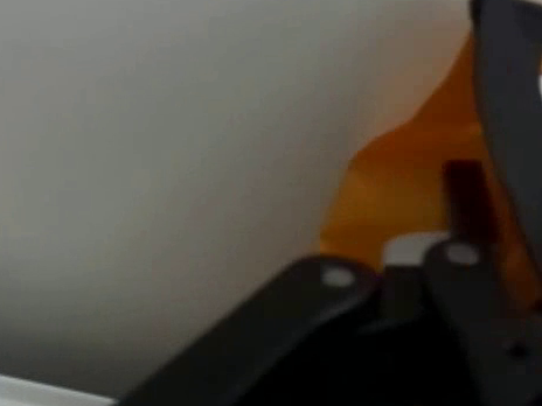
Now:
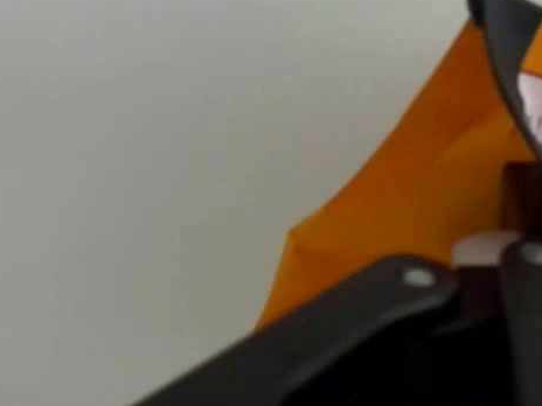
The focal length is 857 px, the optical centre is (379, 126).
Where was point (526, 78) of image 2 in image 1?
moved
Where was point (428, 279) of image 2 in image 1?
on the gripper
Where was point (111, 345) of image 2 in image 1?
out of view
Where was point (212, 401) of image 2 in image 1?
on the gripper
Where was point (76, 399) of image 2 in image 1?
out of view
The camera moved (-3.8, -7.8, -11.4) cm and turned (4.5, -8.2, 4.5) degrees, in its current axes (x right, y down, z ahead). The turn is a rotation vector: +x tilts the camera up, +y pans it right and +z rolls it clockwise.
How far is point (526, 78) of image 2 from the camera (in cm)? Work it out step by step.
Match in image 1: it moved, so can't triangulate
Depth by eye ~ 17.4 cm
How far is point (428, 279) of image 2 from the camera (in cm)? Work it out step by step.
Match in image 1: it moves with the camera, so can't triangulate
Depth by eye ~ 11.9 cm
